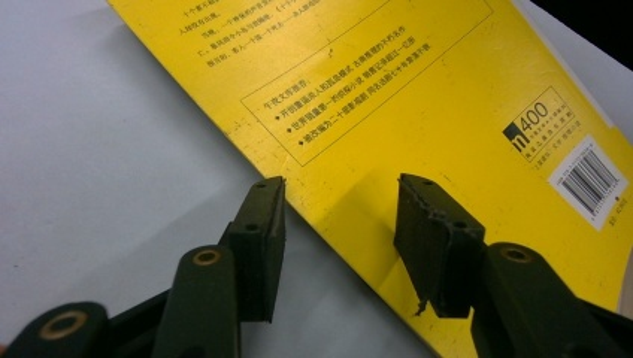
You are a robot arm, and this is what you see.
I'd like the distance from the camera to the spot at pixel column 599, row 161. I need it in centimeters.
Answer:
17.3 centimeters.
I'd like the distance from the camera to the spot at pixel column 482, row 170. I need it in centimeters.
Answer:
14.0 centimeters.
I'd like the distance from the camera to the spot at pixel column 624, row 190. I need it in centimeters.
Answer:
17.4 centimeters.
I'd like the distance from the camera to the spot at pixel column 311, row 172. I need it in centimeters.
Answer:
10.6 centimeters.
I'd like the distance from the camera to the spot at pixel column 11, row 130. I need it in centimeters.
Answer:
10.6 centimeters.
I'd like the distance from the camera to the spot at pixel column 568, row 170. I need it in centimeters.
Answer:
16.3 centimeters.
